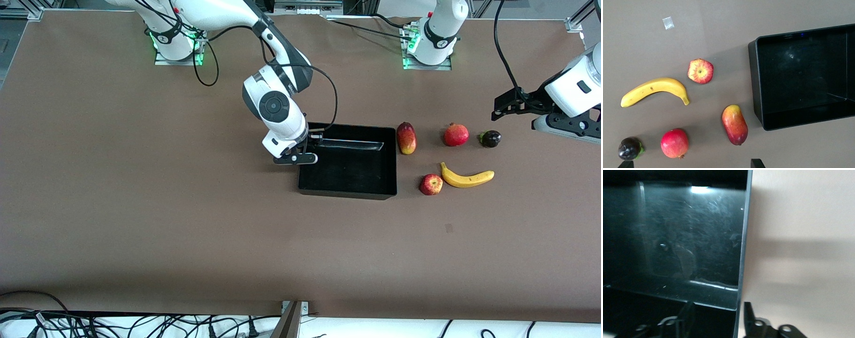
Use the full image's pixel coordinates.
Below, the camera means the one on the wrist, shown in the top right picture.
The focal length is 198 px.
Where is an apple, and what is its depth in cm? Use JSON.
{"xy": [700, 70], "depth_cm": 50.5}
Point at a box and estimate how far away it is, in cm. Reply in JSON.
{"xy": [755, 87], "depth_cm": 54.6}
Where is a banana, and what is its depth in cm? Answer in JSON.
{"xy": [654, 90], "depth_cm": 53.2}
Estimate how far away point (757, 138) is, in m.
0.62
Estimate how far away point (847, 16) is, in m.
0.57
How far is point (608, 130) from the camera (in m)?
0.58
